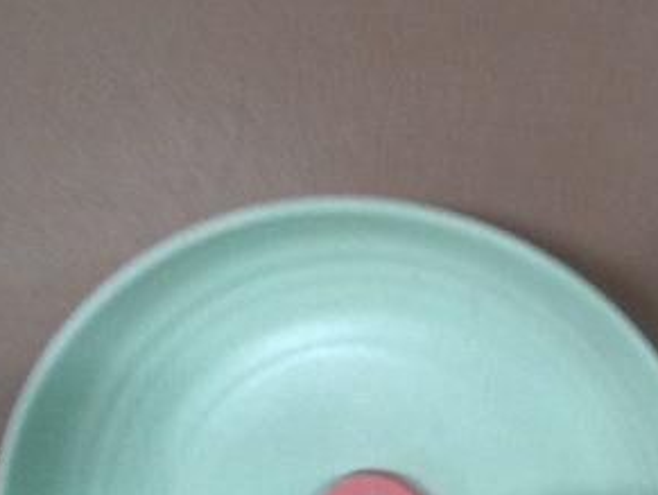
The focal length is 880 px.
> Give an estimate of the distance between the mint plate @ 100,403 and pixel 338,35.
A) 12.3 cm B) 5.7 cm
A
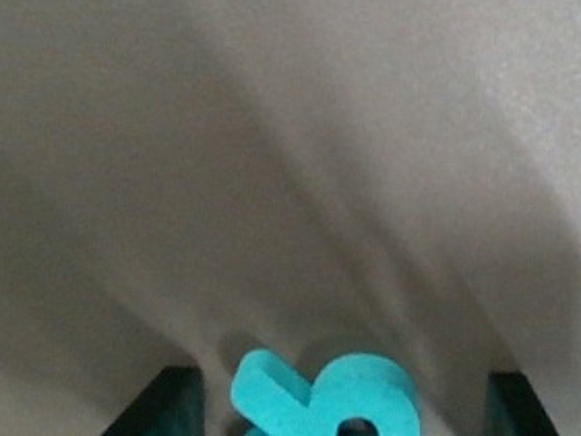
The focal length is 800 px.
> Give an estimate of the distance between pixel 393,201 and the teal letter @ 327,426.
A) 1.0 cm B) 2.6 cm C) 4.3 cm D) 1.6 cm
C
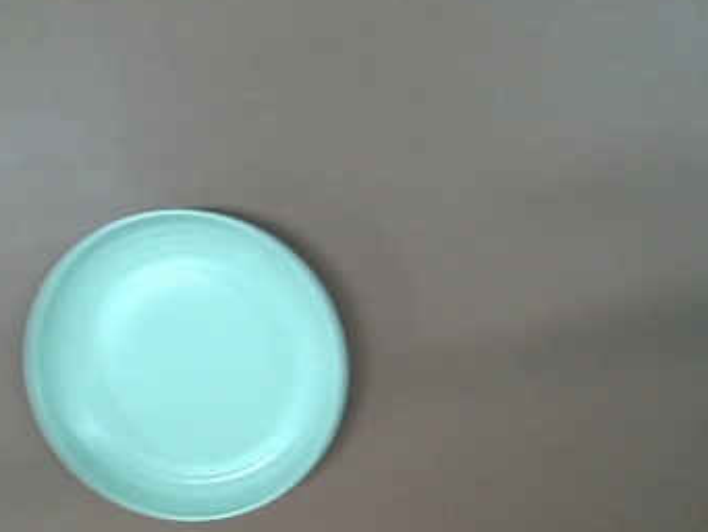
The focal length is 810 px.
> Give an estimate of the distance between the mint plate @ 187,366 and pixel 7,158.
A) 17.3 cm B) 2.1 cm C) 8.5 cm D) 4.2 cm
A
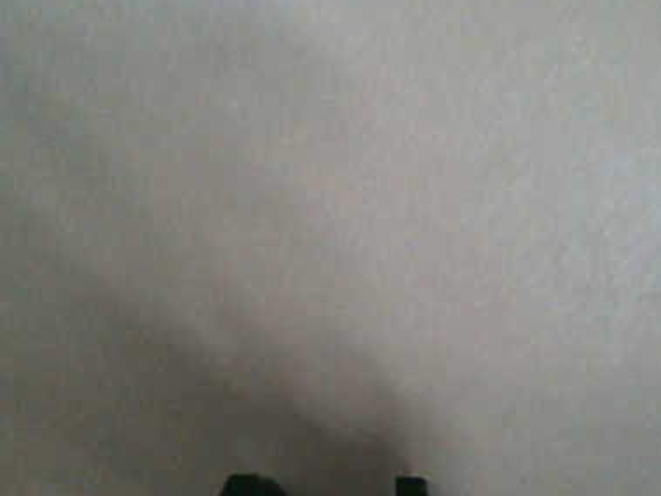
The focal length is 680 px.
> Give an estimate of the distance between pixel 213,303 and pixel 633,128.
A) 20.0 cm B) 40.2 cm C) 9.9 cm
C
